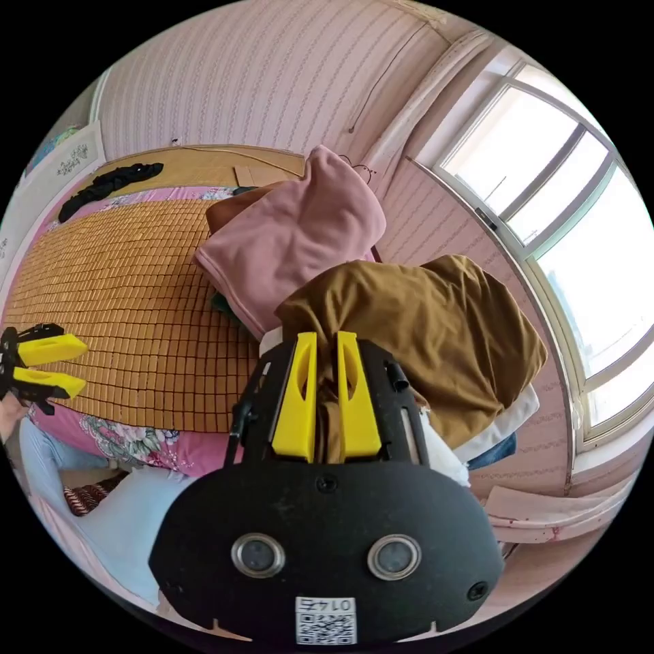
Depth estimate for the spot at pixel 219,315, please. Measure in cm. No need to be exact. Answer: About 36 centimetres from the camera.
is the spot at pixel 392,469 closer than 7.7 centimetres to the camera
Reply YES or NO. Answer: YES.
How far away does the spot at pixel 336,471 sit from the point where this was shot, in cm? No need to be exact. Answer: Close to 5 centimetres.
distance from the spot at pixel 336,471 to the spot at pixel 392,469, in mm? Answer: Roughly 16 millimetres.
